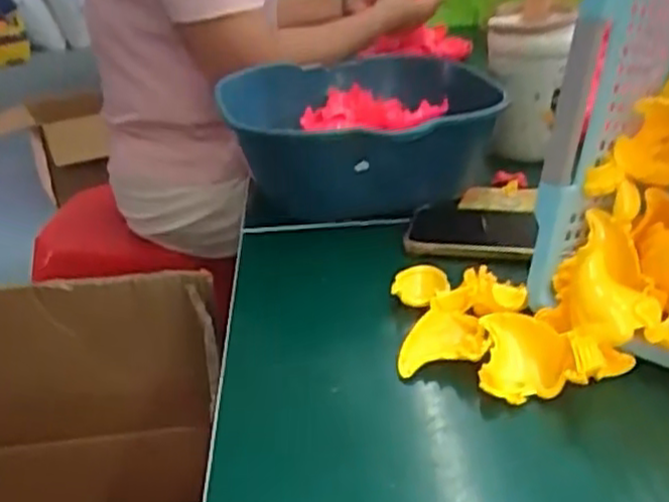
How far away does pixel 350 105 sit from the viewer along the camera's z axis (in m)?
0.728

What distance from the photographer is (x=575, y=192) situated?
461 mm

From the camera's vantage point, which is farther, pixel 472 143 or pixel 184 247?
pixel 184 247

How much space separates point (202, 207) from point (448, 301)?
0.710 metres

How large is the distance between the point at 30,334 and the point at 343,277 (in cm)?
29.9

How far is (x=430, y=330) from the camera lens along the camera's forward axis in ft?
1.580

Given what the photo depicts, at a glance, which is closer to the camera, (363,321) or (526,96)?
(363,321)

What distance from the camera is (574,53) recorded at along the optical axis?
0.428 metres

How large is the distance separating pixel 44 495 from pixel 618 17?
61.6 centimetres

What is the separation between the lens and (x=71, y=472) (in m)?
0.714

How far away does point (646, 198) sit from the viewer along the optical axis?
0.479 m

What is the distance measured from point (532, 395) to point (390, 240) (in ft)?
0.730

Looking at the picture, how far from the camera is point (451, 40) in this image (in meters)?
1.129

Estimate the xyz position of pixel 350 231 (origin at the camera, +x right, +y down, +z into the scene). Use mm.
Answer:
(14, -17, 652)

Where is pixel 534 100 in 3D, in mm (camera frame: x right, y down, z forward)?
(189, -143, 715)

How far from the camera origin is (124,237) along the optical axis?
4.063 feet

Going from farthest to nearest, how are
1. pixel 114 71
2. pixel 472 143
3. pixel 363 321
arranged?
1. pixel 114 71
2. pixel 472 143
3. pixel 363 321

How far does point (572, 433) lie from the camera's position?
1.386 ft

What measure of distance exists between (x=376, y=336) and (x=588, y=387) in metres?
0.135

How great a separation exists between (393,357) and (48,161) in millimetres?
2558

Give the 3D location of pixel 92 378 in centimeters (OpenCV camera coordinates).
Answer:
(-22.1, 11.6, 70.1)

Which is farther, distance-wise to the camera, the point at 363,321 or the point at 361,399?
the point at 363,321

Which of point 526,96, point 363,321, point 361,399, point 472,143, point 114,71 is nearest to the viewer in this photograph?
point 361,399
